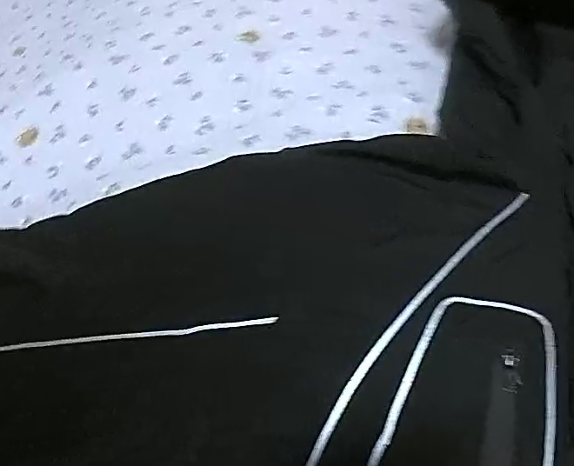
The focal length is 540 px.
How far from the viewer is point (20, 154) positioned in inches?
18.93

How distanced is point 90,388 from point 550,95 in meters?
0.41

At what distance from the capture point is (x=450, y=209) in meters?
0.36

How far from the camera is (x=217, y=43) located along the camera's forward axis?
52.6cm

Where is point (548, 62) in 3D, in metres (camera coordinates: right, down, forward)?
(0.223, -0.168, 0.428)

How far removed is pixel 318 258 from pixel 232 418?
11.7cm

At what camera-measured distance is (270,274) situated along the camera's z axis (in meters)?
0.34

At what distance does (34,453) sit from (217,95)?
0.33m

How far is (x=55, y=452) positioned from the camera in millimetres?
295

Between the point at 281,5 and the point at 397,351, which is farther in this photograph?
the point at 281,5

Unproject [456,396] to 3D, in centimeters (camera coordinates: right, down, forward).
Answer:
(9.7, 9.3, 28.5)

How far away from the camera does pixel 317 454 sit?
274 mm

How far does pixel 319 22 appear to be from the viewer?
531mm

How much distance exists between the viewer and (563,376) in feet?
0.93

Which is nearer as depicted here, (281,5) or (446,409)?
(446,409)

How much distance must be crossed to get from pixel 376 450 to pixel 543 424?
0.10 metres

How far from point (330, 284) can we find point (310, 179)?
0.09 m

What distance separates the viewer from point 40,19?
0.65 m

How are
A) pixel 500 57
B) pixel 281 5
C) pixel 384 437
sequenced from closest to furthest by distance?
pixel 384 437 → pixel 500 57 → pixel 281 5

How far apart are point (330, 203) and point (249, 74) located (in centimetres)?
19.1

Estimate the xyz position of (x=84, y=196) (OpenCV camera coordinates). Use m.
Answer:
(-0.171, -0.038, 0.432)

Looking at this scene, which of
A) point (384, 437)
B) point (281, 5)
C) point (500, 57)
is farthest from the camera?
point (281, 5)
